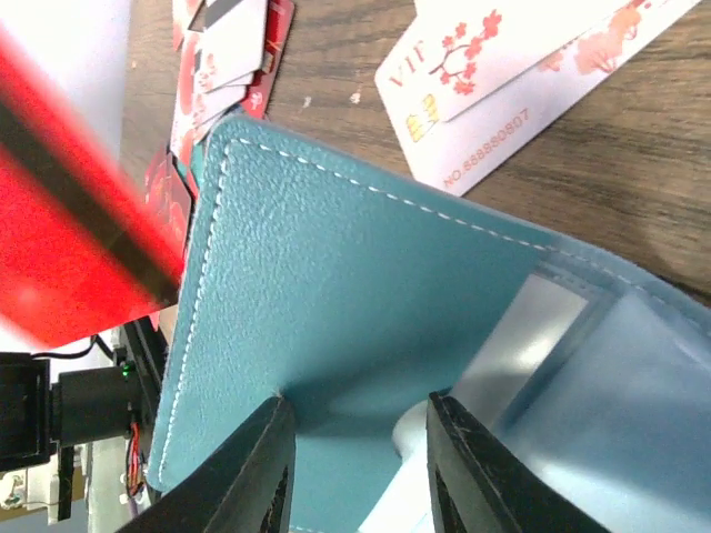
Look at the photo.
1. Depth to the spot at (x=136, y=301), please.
10.8 centimetres
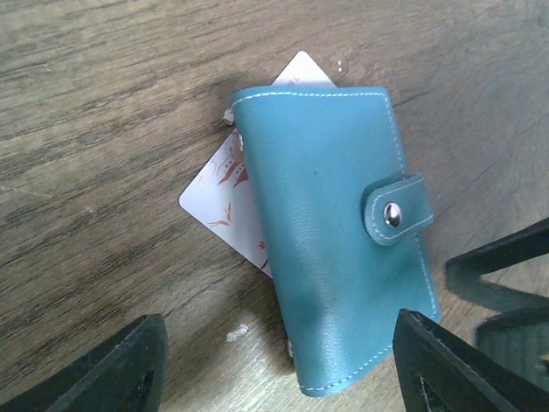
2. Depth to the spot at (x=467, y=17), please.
21.0 centimetres
